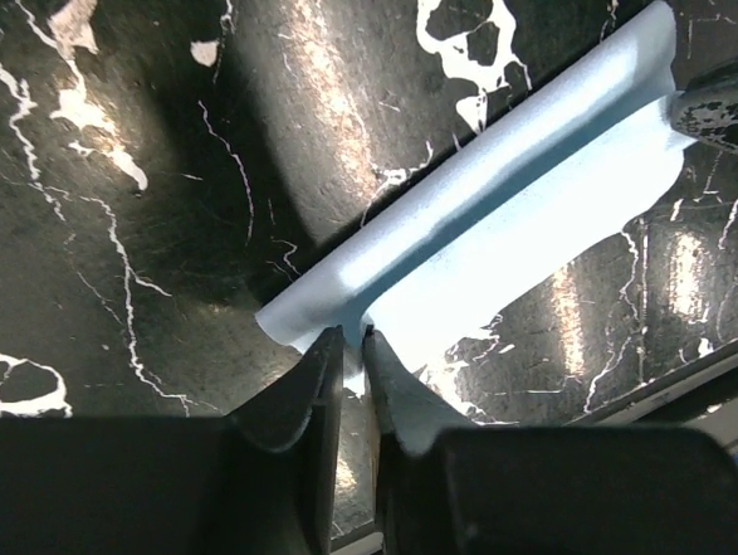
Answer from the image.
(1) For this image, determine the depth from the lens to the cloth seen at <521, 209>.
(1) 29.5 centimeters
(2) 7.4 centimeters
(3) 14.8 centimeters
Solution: 3
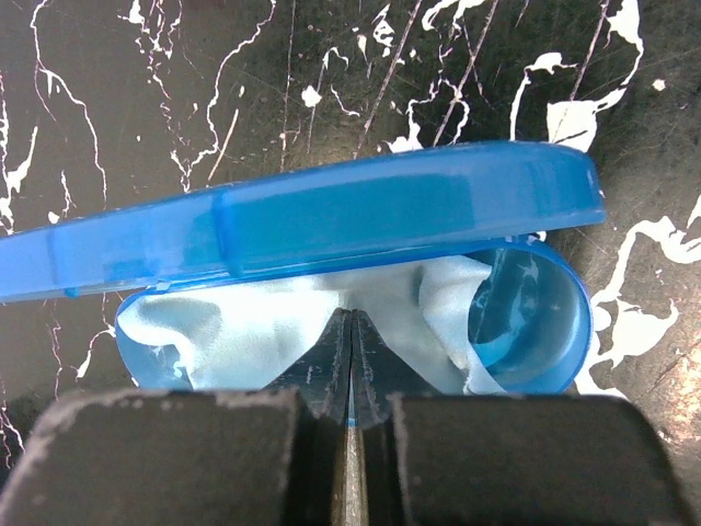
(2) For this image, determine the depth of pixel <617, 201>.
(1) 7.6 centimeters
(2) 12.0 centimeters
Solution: 2
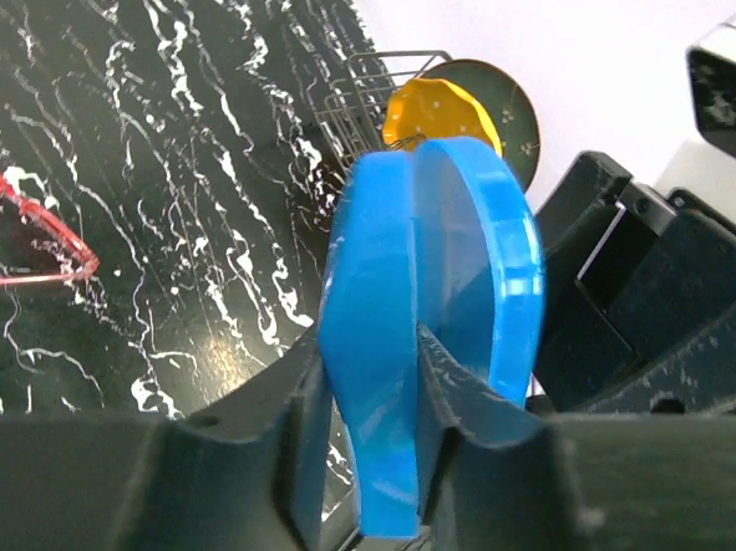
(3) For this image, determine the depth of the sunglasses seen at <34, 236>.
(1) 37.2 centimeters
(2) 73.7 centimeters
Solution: 1
